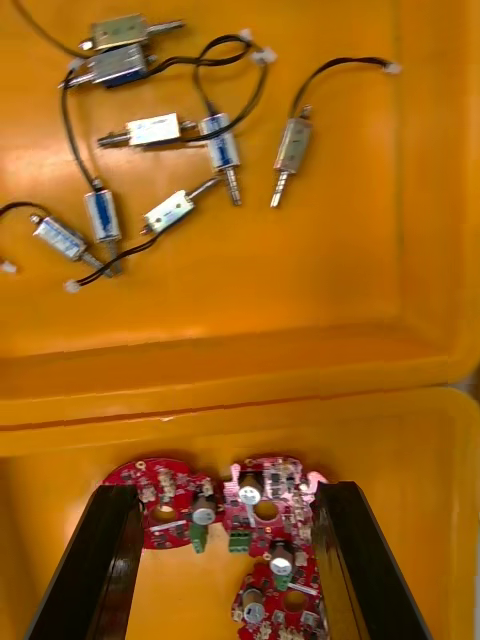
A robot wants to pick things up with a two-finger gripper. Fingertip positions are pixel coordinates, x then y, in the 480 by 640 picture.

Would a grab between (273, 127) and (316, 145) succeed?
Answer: Yes

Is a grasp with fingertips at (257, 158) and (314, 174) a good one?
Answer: Yes

